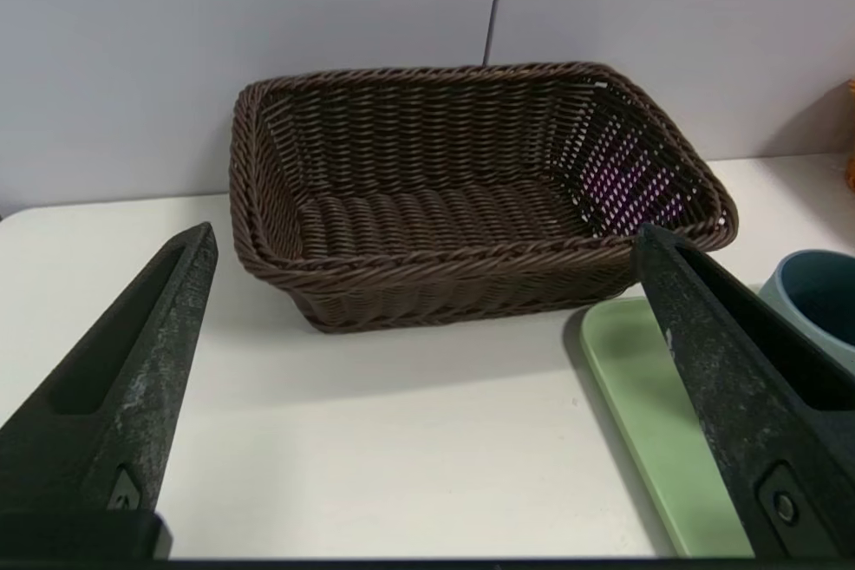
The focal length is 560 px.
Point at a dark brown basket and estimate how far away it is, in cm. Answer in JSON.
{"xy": [485, 274], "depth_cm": 29.8}
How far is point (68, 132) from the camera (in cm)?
41.7
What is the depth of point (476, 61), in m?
0.42
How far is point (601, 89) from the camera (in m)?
0.43
